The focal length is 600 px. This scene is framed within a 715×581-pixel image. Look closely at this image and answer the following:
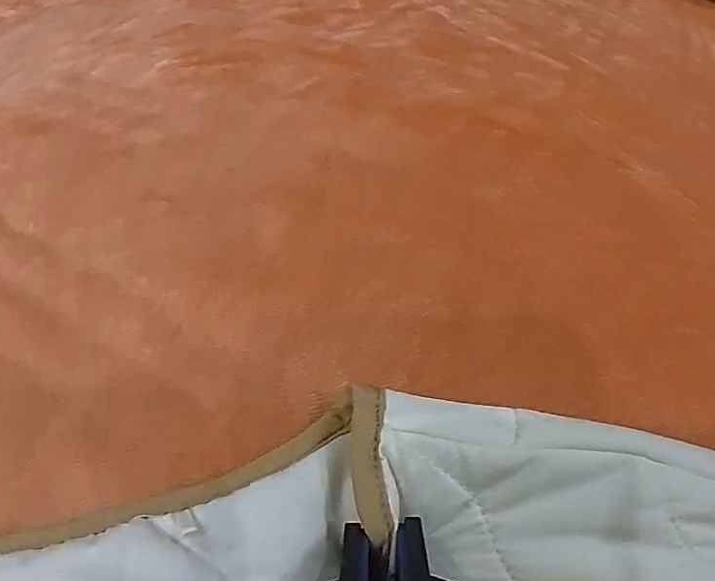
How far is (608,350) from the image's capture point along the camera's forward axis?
151 millimetres

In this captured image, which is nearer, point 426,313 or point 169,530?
point 169,530

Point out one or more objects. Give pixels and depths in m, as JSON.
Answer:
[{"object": "orange bed", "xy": [326, 183], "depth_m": 0.195}, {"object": "cream quilted jacket", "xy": [569, 551], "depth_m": 0.111}]

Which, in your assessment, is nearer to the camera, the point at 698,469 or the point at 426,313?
the point at 698,469

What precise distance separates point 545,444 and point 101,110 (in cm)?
21.7

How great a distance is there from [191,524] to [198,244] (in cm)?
8.7

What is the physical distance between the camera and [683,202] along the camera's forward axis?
0.689 feet

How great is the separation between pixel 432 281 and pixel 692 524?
93mm

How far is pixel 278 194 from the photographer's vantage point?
190 mm

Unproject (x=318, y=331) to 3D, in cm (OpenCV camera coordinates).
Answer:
(-1.0, 1.0, 15.0)

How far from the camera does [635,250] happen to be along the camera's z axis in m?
0.184

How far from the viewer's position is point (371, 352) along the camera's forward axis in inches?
5.74

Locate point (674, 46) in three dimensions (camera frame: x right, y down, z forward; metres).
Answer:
(0.226, -0.189, 0.371)

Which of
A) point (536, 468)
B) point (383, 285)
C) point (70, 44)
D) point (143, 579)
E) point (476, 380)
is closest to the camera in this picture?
point (143, 579)

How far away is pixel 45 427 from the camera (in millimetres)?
126

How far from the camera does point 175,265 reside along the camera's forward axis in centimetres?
16.5

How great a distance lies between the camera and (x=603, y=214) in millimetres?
197

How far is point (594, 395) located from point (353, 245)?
0.259ft
